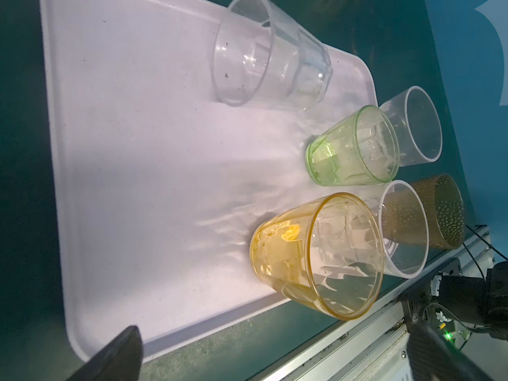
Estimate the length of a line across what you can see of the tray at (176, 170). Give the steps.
True size ≈ 27.1 cm
Opposite edges: (204, 0), (229, 325)
Apparent size = √((229 - 204)² + (325 - 0)²) = 326 px
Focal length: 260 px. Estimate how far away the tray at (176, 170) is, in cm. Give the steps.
Depth = focal length · true size / apparent size = 260 · 27.1 / 326 = 21.6 cm
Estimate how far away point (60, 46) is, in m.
0.178
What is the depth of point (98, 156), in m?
0.182
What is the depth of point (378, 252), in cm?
21.2
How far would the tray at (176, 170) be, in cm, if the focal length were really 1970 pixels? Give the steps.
Depth = focal length · true size / apparent size = 1970 · 27.1 / 326 = 163.8 cm
